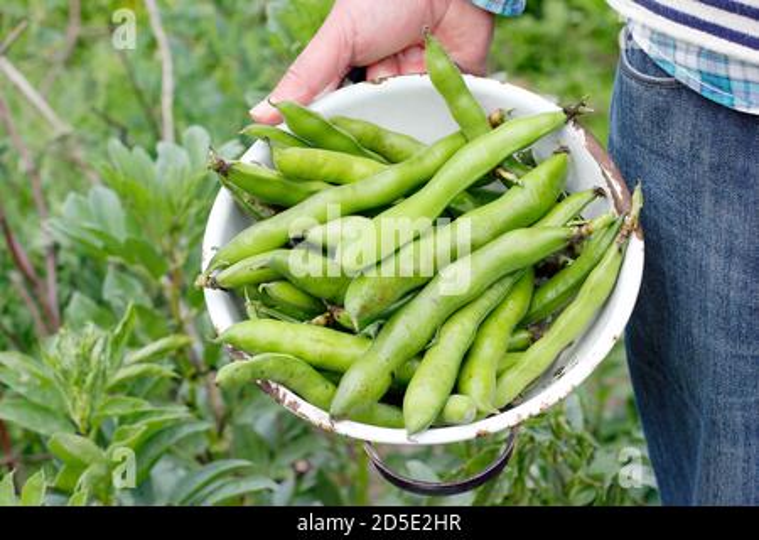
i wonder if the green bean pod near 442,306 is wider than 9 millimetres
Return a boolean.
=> True
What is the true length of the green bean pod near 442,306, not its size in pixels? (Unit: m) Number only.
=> 0.173
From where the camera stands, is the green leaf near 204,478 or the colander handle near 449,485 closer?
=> colander handle
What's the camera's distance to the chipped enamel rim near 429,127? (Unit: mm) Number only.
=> 1030
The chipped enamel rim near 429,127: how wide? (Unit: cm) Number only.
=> 24.2
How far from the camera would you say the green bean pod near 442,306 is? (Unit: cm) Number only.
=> 91.4
